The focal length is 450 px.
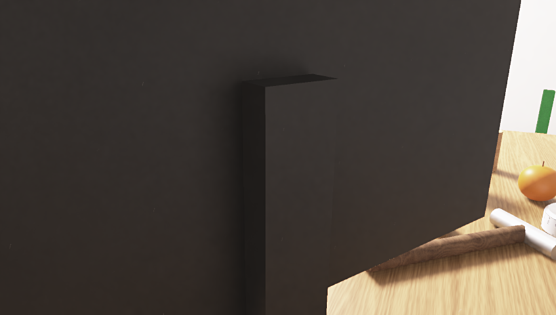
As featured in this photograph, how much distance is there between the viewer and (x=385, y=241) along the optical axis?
0.400 m

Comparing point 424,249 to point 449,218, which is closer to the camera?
point 449,218

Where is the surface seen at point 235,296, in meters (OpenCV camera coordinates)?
(-0.030, 0.096, 0.312)

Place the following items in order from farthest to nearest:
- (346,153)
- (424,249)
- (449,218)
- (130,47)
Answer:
(424,249), (449,218), (346,153), (130,47)

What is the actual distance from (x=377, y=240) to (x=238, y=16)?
233 mm

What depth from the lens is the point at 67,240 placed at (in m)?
0.233

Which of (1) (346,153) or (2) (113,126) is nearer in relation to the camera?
(2) (113,126)

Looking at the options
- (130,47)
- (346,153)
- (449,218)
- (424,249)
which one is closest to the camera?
(130,47)

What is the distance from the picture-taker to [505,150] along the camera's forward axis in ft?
3.511

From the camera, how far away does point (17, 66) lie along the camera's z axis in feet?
0.655

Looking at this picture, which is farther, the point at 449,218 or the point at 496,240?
the point at 496,240

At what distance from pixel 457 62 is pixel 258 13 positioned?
21.2 cm

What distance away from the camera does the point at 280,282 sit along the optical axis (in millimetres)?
297

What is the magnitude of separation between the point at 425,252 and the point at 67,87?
0.499m

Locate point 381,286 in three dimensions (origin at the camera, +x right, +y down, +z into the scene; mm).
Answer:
(127, 157, 547)

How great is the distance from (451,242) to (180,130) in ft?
1.540

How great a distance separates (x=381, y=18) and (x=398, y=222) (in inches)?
7.16

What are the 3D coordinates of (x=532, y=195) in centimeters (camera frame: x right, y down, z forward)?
(44.1, 6.6, 77.6)

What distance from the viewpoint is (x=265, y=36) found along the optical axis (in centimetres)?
27.1

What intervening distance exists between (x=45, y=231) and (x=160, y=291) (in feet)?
0.265

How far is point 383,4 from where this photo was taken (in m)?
0.321

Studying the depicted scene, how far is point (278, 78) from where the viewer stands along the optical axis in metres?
0.278

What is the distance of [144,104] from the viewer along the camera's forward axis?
9.37 inches
